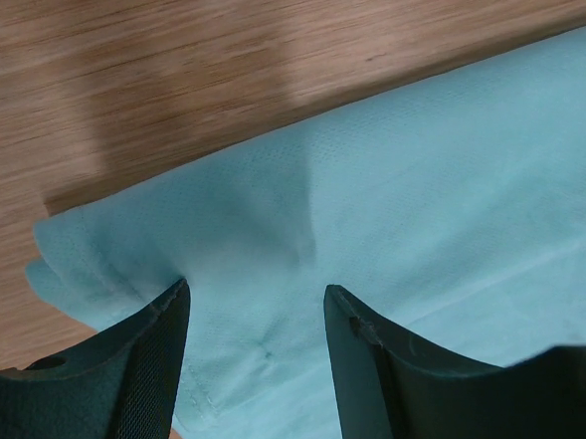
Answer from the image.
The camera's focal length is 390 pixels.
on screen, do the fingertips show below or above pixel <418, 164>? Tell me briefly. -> In the shot, the fingertips are below pixel <418, 164>.
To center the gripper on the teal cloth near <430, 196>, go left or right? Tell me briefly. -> right
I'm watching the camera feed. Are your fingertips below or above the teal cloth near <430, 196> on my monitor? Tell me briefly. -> In the camera image, the fingertips are below the teal cloth near <430, 196>.
